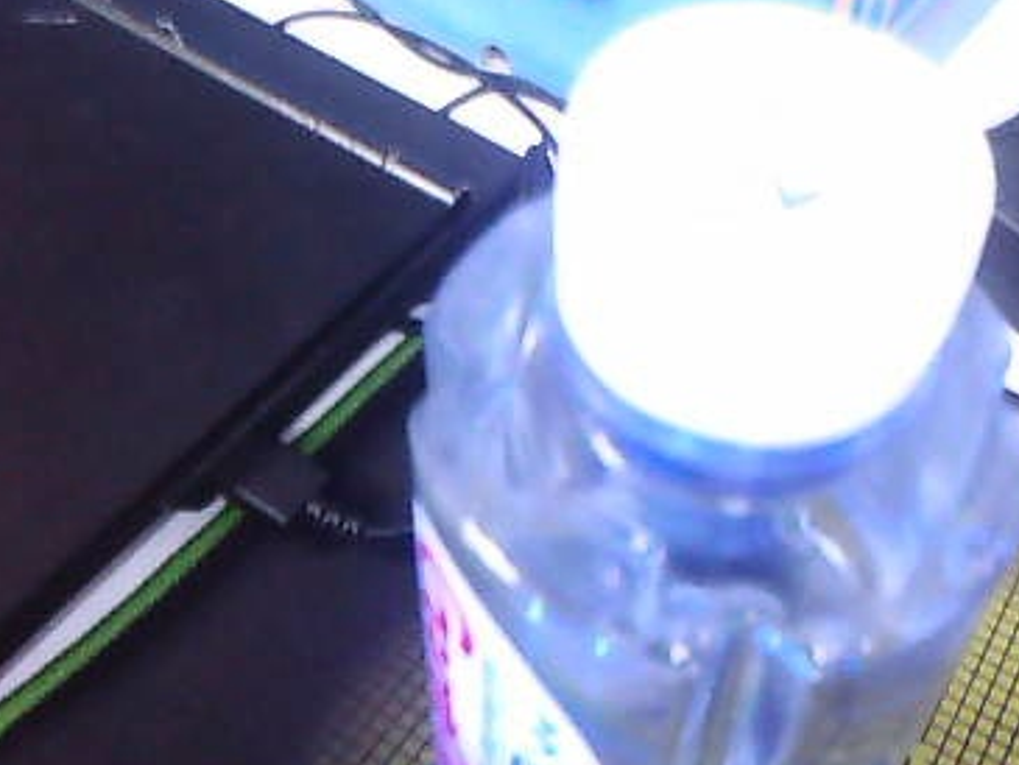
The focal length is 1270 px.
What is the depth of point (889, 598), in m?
0.101
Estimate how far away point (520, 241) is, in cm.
11.4
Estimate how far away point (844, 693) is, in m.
0.104
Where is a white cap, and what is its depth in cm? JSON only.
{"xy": [774, 185], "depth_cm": 8.9}
